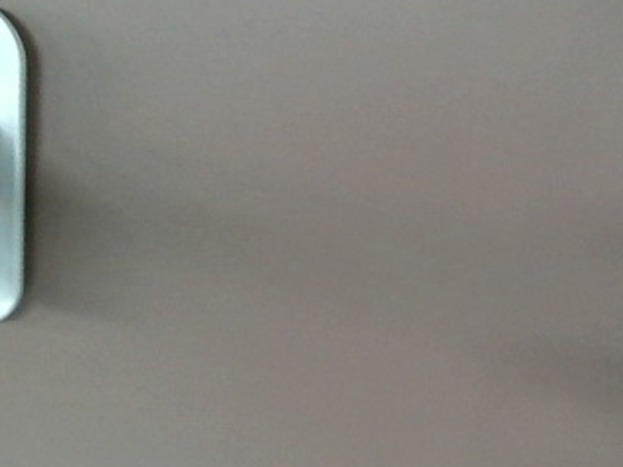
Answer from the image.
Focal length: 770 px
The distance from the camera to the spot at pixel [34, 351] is 58.8 centimetres.
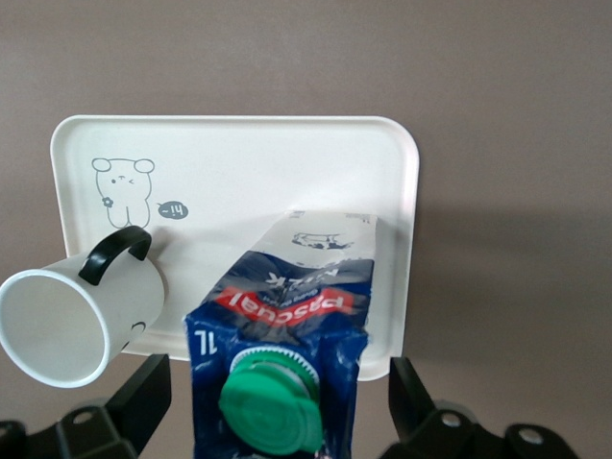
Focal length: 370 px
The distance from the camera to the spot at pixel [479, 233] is 28.7 centimetres.
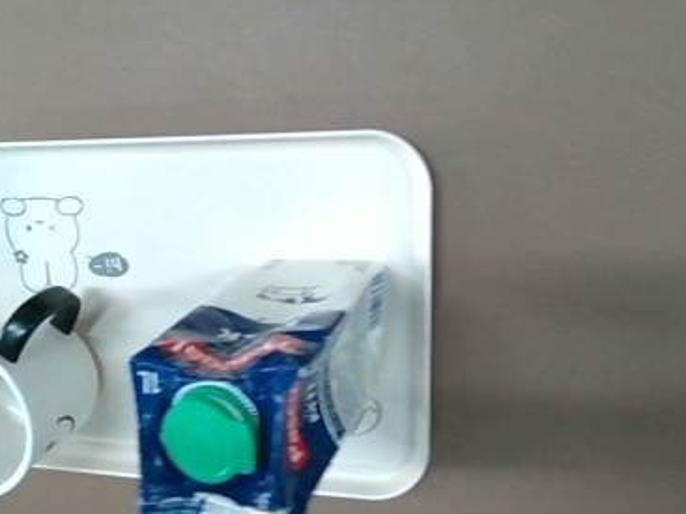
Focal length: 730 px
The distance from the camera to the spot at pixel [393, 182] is 41.0 centimetres.
